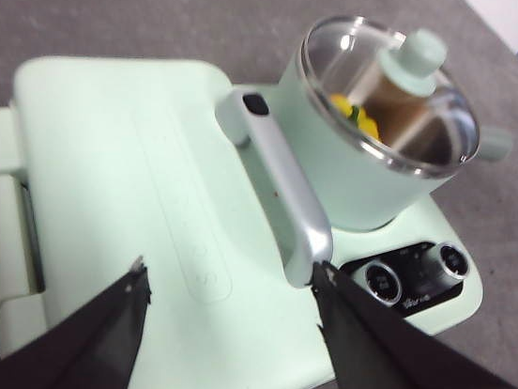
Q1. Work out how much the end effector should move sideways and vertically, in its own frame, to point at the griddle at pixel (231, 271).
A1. left by 0.1 in / down by 2.8 in

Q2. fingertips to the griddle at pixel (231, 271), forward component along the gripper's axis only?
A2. ~4.4 in

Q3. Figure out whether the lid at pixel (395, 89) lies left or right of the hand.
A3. right

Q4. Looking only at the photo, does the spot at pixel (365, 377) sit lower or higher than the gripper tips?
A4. lower

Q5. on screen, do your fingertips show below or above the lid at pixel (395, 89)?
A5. below

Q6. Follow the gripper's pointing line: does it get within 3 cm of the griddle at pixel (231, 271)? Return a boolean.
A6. false

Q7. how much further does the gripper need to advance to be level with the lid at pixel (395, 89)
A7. ~8.5 in

